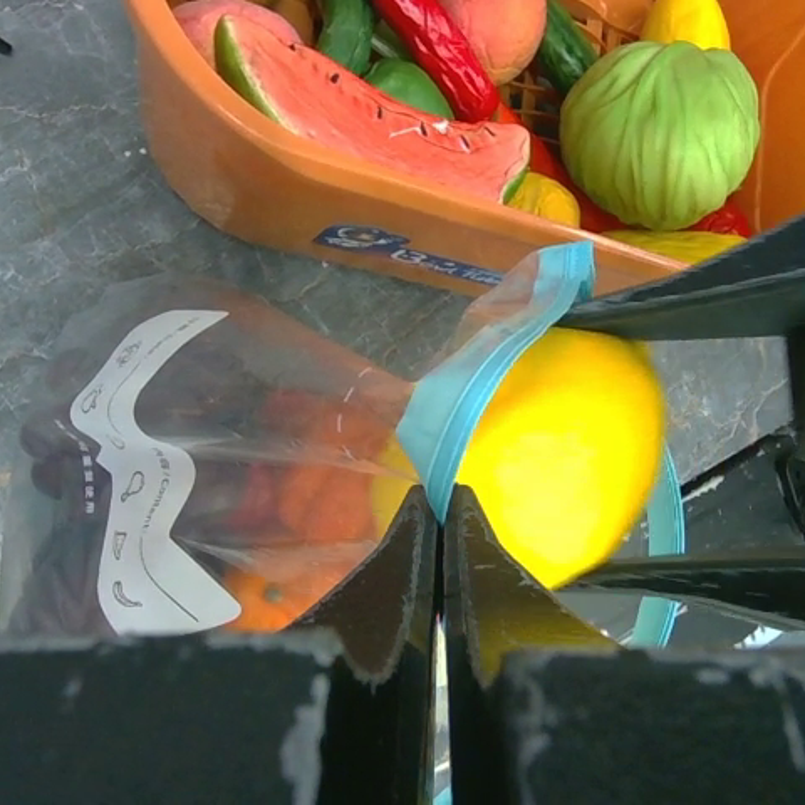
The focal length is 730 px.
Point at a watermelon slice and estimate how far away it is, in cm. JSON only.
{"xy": [307, 93], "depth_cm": 27.0}
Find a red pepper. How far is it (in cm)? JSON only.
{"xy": [436, 42], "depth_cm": 32.5}
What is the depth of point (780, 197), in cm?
44.2
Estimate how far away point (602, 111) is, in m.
0.341
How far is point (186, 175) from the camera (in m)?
0.298
